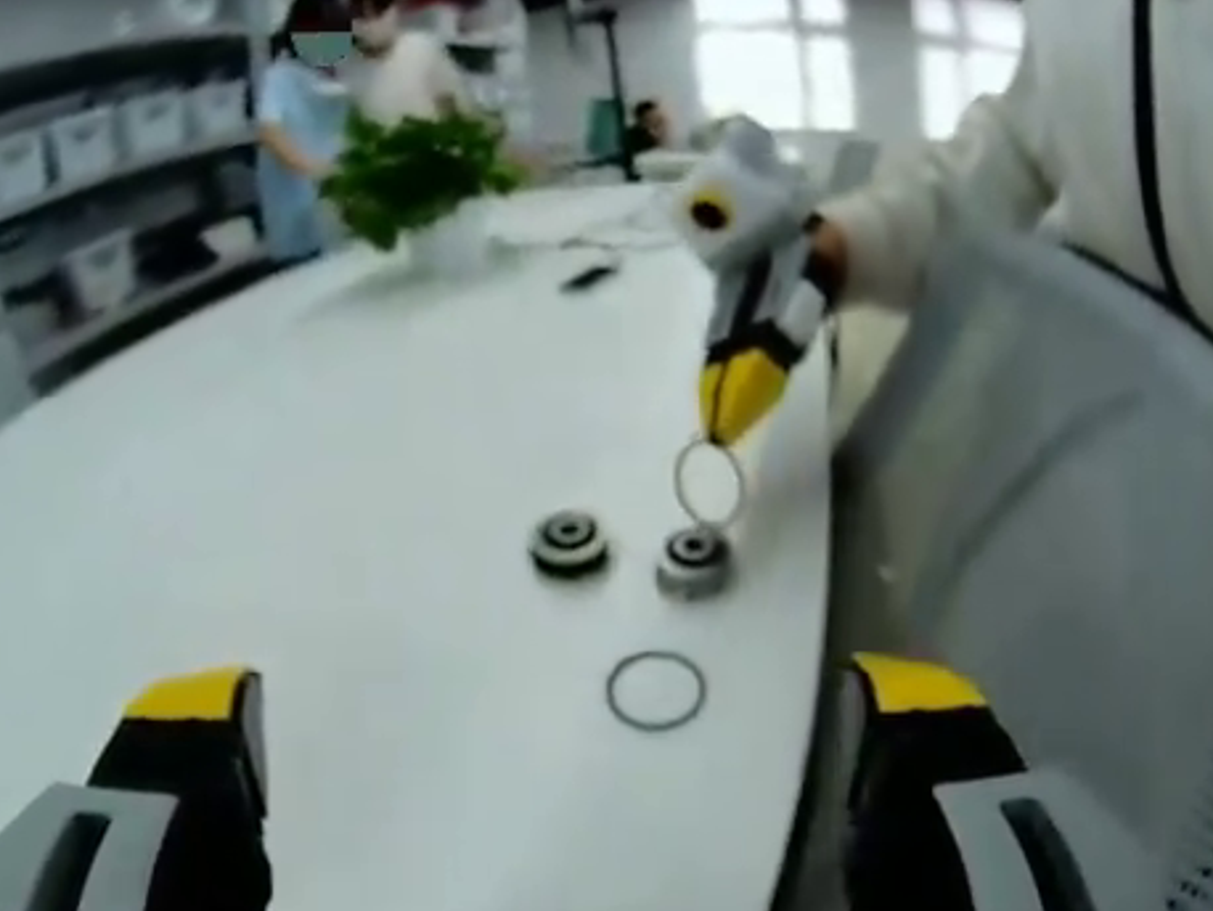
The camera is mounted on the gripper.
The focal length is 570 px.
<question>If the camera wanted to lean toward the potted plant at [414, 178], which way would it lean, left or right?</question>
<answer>left</answer>
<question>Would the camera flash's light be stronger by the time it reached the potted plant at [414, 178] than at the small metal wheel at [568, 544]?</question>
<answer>no</answer>
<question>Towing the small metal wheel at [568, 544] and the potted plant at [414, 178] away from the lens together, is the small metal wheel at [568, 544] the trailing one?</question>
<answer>yes</answer>
